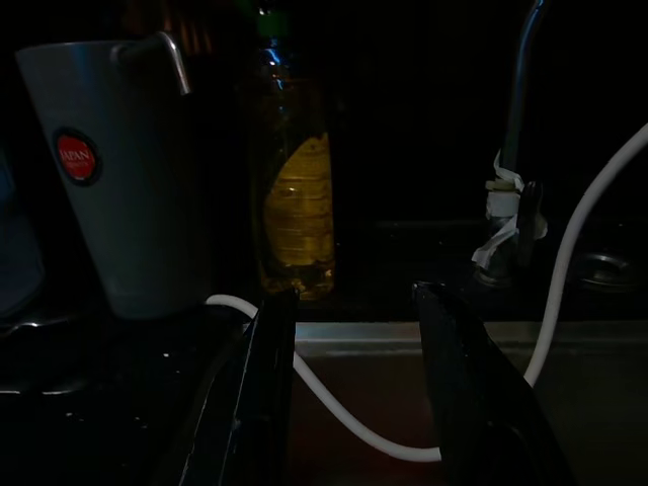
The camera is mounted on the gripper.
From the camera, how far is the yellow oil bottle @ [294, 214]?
40.3 cm.

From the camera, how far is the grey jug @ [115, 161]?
32.9 cm.

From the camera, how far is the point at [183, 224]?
37.1 cm.

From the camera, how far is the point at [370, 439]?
34.8 cm.

